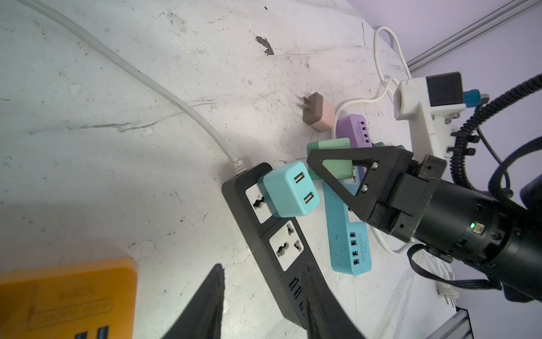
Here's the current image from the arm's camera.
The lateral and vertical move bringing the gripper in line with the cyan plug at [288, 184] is 2 cm right and 1 cm up.
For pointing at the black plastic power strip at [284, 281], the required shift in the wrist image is down.
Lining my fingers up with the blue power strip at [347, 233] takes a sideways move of 11 cm right.
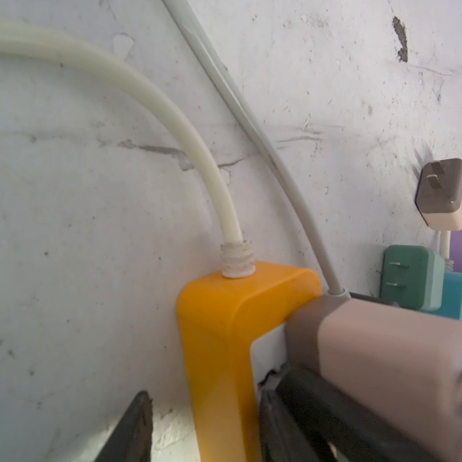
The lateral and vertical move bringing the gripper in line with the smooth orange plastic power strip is 1 cm right and 3 cm up.
